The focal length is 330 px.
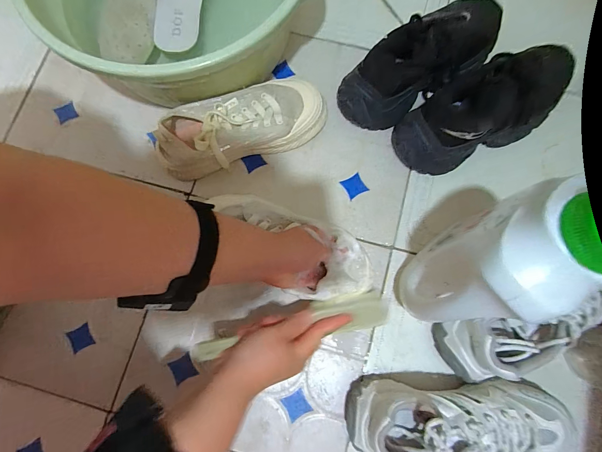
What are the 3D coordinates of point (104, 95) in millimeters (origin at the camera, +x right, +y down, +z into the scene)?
(-301, -200, 503)

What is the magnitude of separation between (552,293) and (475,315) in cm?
6.3

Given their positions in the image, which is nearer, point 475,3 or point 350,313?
point 350,313

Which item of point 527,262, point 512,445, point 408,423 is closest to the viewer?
point 527,262

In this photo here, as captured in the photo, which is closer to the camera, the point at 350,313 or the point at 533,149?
the point at 350,313

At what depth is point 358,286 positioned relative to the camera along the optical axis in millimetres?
406

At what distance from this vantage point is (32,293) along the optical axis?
8.02 inches

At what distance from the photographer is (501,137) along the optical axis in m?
0.451

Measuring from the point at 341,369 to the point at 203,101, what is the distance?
40.2cm

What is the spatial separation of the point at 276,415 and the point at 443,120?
42.5 centimetres

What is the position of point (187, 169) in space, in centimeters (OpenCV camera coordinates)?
(-15.6, -7.7, 44.9)

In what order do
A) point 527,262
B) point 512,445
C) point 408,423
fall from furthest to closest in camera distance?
point 408,423 > point 512,445 > point 527,262

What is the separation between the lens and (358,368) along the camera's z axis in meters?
0.427

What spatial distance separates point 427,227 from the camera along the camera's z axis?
18.21 inches

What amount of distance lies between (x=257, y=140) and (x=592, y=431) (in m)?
0.559

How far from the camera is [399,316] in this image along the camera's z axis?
1.456 ft

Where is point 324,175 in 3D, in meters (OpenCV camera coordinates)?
(0.034, -0.073, 0.481)

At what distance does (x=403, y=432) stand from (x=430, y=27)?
1.618 ft

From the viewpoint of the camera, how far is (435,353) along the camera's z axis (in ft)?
1.404

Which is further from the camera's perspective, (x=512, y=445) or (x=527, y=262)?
(x=512, y=445)

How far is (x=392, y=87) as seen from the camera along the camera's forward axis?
433 millimetres

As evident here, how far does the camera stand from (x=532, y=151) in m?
0.459

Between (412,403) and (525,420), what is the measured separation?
121 mm
